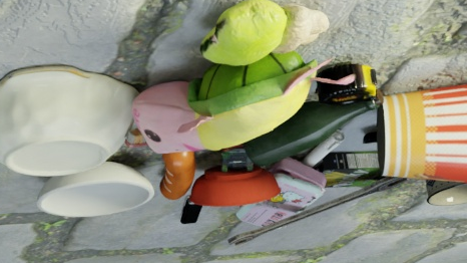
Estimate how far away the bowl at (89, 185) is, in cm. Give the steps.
Edge pixels: (38, 208), (145, 177)
Real size ≈ 14.3 cm
Size in the image = √((145 - 38)² + (208 - 177)²) = 111 px
Focal length ≈ 920 px
Distance from the camera = focal length × real size / size in the image = 920 × 14.3 / 111 = 118.5 cm
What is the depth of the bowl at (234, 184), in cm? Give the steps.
Edge pixels: (191, 190), (279, 187)
Real size ≈ 11.6 cm
Size in the image = √((279 - 191)² + (190 - 187)²) = 88 px
Distance from the camera = focal length × real size / size in the image = 920 × 11.6 / 88 = 121.3 cm
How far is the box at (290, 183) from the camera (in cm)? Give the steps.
Edge pixels: (303, 162), (254, 226)
Real size ≈ 11.6 cm
Size in the image = √((303 - 254)² + (226 - 162)²) = 81 px
Distance from the camera = focal length × real size / size in the image = 920 × 11.6 / 81 = 131.8 cm
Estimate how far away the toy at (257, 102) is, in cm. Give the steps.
Edge pixels: (145, 143), (356, 75)
Real size ≈ 22.4 cm
Size in the image = √((356 - 145)² + (143 - 75)²) = 222 px
Distance from the camera = focal length × real size / size in the image = 920 × 22.4 / 222 = 92.8 cm
